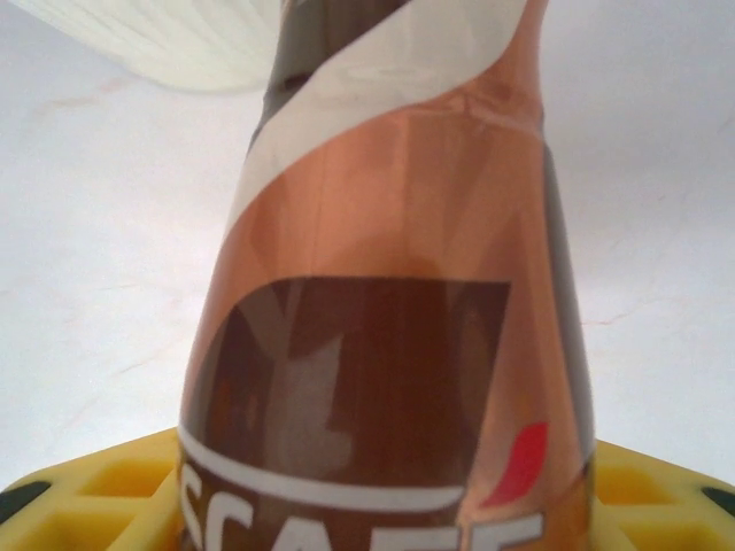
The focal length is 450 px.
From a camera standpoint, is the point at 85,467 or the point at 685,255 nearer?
the point at 85,467

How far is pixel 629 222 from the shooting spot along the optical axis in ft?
0.669

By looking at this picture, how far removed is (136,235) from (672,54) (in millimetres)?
285

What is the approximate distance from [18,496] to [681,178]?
0.808 feet

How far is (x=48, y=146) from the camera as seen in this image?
0.882 feet

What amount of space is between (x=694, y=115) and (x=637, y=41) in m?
0.043

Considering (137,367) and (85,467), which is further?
(137,367)

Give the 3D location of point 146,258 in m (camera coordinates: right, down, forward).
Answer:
(-0.123, -0.009, 0.252)

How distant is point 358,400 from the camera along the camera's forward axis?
5.0 centimetres

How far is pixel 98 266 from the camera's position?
10.16 inches

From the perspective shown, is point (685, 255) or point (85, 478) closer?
point (85, 478)

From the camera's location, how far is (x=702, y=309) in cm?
19.7

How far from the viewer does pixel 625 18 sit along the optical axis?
0.684 ft

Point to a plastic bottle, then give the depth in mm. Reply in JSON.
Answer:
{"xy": [391, 230], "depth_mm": 57}

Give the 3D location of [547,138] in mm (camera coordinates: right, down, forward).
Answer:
(86, -65, 212)

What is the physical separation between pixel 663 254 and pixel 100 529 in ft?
0.736

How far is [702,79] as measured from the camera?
20.1cm

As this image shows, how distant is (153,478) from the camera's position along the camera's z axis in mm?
72
